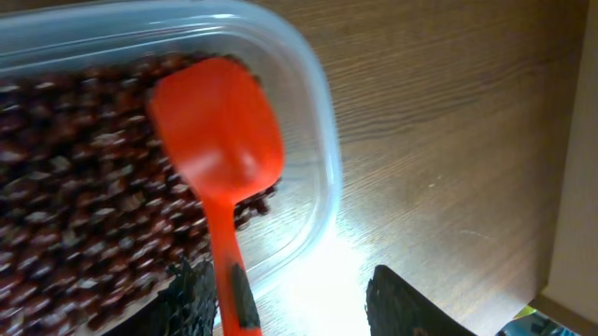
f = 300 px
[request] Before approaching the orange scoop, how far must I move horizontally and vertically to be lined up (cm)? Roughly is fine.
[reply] left by 3, then up by 4
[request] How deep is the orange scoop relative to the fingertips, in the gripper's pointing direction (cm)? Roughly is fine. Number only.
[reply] 3
